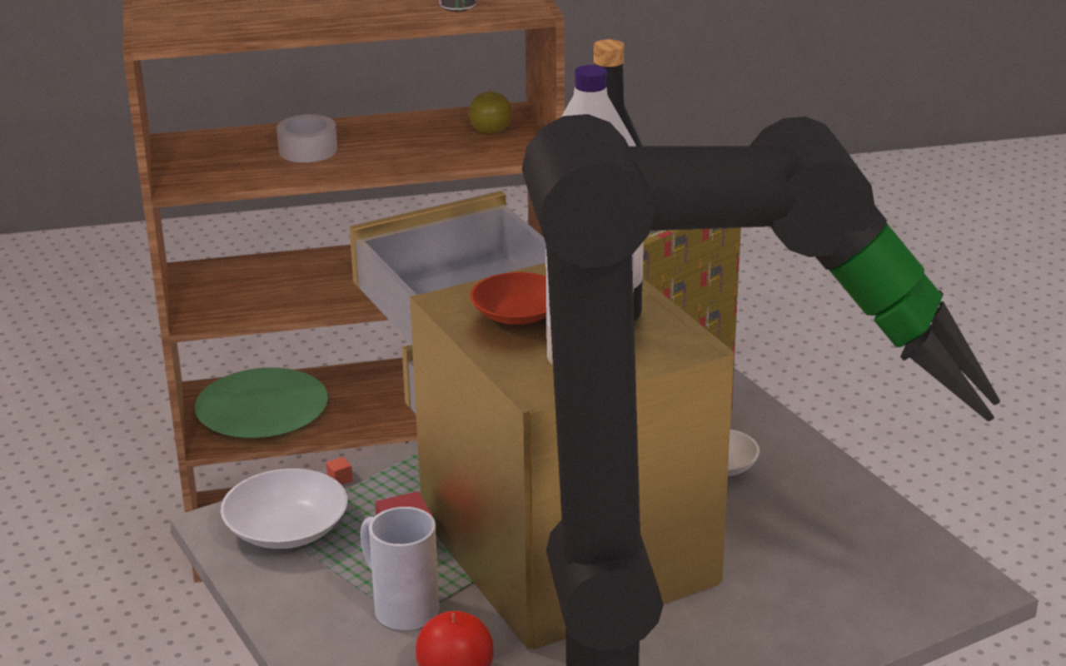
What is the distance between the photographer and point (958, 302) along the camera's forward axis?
4.408 meters

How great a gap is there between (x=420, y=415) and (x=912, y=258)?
2.082 ft

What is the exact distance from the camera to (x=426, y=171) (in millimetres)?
3159

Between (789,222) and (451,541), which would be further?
(451,541)

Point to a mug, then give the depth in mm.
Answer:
[402,566], 1881 mm

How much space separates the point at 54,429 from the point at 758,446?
87.64 inches

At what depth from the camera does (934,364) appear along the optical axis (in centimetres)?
162.6

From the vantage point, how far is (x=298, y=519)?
6.876 ft

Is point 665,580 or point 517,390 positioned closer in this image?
point 517,390

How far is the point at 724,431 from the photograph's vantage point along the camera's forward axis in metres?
1.882

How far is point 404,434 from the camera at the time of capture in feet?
11.170

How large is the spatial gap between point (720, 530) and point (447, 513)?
12.15 inches

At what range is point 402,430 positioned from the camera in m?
3.417

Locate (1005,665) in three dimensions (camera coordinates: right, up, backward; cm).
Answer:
(85.6, -60.2, -323.6)

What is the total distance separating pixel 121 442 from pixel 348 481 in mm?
1870

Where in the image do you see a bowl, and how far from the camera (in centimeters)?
(284, 508), 211.5 centimeters

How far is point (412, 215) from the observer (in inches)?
85.23

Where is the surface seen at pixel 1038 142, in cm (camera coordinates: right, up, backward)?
(148.2, 55.7, -523.5)

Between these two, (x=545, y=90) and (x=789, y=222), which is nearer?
(x=789, y=222)
